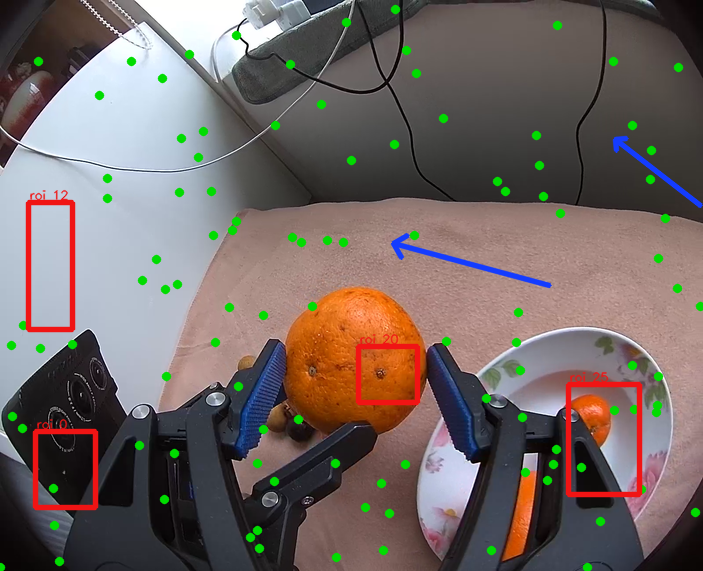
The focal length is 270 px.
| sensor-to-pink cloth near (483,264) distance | 19.7cm |
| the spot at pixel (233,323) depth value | 30.6cm |
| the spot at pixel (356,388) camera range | 9.8cm |
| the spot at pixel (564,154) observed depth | 23.5cm |
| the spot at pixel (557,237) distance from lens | 17.3cm |
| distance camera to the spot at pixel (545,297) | 16.2cm |
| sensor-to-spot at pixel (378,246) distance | 24.9cm |
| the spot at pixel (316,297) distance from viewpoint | 26.4cm |
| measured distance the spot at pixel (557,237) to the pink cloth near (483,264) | 7.1cm |
